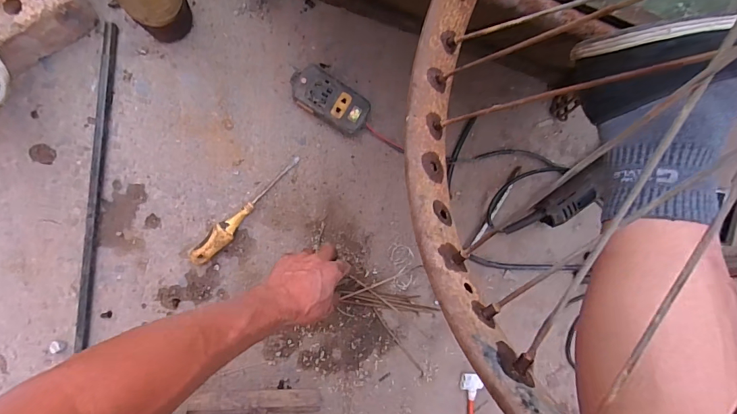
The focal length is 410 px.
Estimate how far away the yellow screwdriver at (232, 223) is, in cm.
60.3
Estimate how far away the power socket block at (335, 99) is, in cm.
60.3
